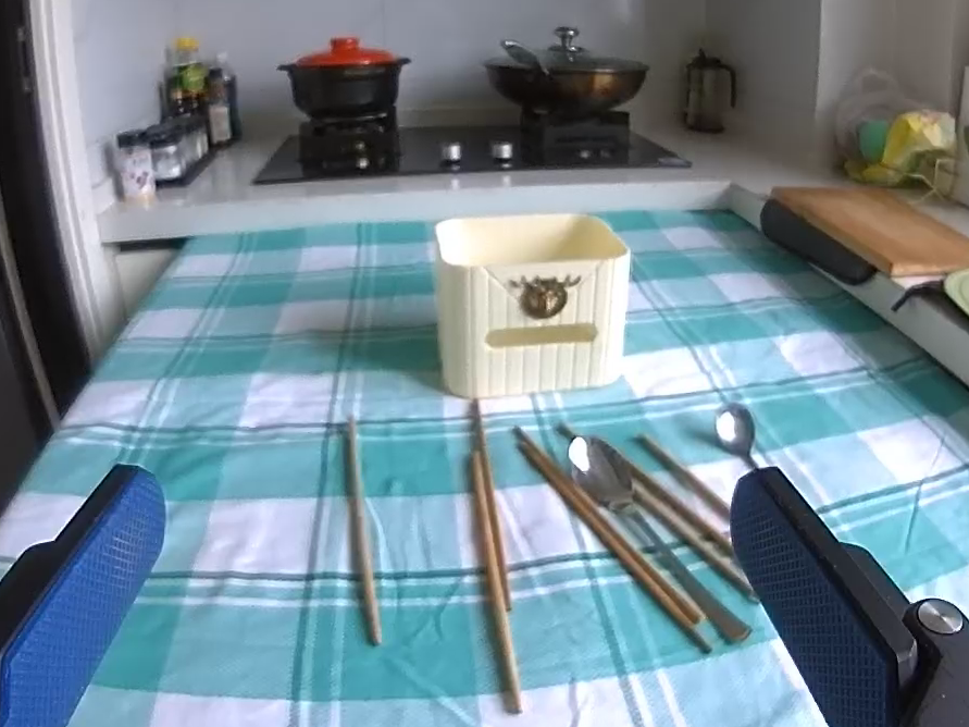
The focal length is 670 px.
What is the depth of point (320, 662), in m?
0.329
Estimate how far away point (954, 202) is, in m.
0.936
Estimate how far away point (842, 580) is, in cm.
7.4
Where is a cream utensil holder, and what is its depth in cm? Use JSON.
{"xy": [526, 293], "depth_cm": 54.8}
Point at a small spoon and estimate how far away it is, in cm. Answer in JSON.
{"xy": [737, 431], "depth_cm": 50.0}
